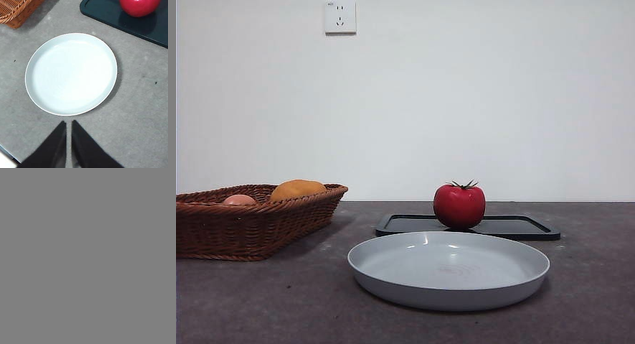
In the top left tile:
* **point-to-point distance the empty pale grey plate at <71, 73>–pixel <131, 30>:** 15.6cm
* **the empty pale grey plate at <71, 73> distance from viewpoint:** 42.1cm
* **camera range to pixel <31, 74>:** 42.9cm
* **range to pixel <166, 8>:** 45.8cm
